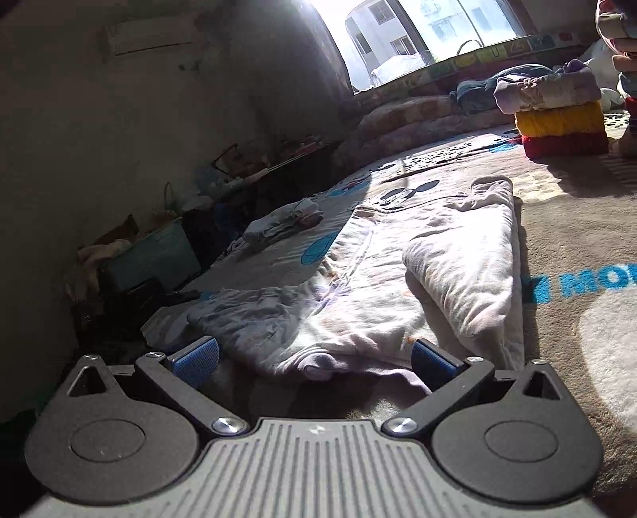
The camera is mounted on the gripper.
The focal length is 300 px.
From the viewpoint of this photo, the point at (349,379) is 21.2cm away.
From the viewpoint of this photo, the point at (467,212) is 29.8cm away.
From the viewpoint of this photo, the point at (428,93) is 144.7cm away.
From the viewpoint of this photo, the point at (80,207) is 129.5cm away.
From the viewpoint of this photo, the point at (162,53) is 164.1cm away.
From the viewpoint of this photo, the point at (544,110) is 34.6cm away.
